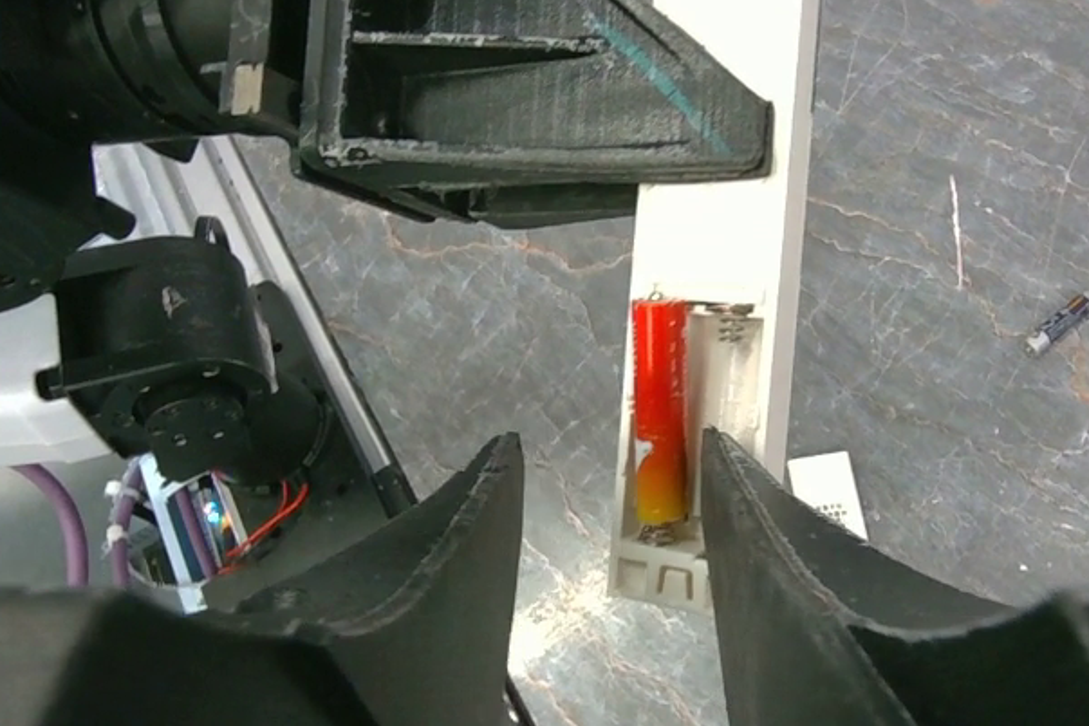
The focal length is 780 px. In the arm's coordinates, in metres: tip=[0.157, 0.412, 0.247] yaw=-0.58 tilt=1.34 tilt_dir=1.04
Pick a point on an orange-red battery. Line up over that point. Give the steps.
Orange-red battery: pixel (663, 502)
Where the gripper would land: (612, 451)
Error right in the image ≈ 0.009 m
Error up in the image ≈ -0.011 m
Image right, in the arm's axes = (cos(yaw), sin(yaw)) = (cos(-0.58), sin(-0.58)) = (0.836, -0.548)
Image up, in the arm's axes = (-sin(yaw), cos(yaw)) = (0.548, 0.836)
Move = error right · image right + error up · image up = 0.009 · (0.836, -0.548) + (-0.011) · (0.548, 0.836) = (0.001, -0.014) m
Target = tip + move = (0.157, 0.412) + (0.001, -0.014) = (0.158, 0.398) m
Distance to move = √(0.001² + (-0.014)²) = 0.014 m
Lined up before the move (within 0.02 m)? 0.014 < 0.02, so yes
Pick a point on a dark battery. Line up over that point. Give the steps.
Dark battery: pixel (1061, 322)
Where the gripper would land: (612, 451)
Error right in the image ≈ 0.177 m
Error up in the image ≈ 0.129 m
Image right, in the arm's axes = (cos(yaw), sin(yaw)) = (cos(-0.58), sin(-0.58)) = (0.836, -0.548)
Image up, in the arm's axes = (-sin(yaw), cos(yaw)) = (0.548, 0.836)
Move = error right · image right + error up · image up = 0.177 · (0.836, -0.548) + 0.129 · (0.548, 0.836) = (0.219, 0.011) m
Target = tip + move = (0.157, 0.412) + (0.219, 0.011) = (0.376, 0.423) m
Distance to move = √(0.219² + 0.011²) = 0.219 m
Lined up before the move (within 0.02 m)? 0.219 ≥ 0.02, so no
